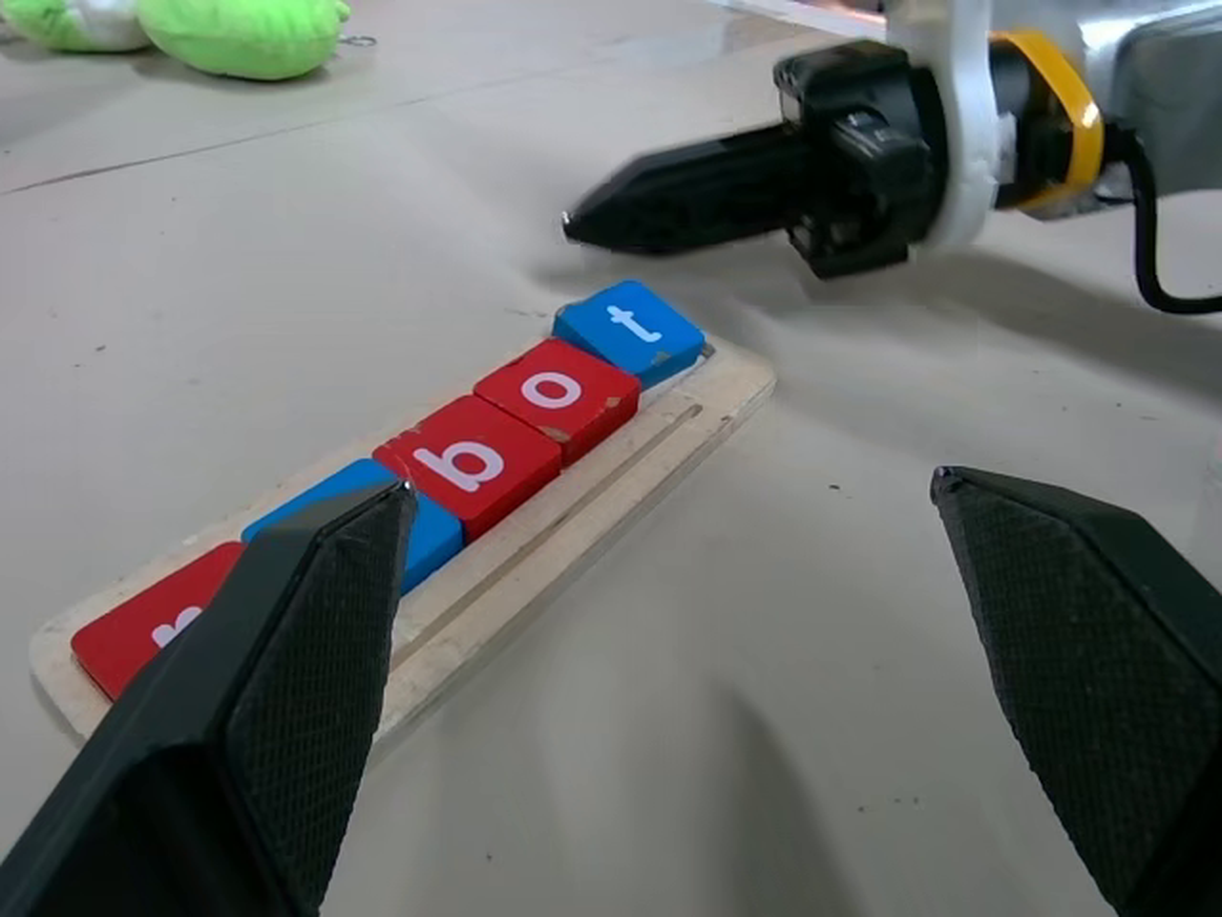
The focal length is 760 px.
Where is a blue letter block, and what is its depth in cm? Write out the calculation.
Pixel: (625, 325)
Endpoints: (583, 302), (692, 363)
Span in pixels = sqrt((692 - 583)**2 + (363 - 302)**2) = 125 px
Actual span ~ 3.5 cm
Depth = focal length * actual span / span in pixels = 760 * 3.5 / 125 = 21.3 cm
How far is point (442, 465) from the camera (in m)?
0.158
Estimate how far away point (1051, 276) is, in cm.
27.8
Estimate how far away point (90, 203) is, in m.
0.250
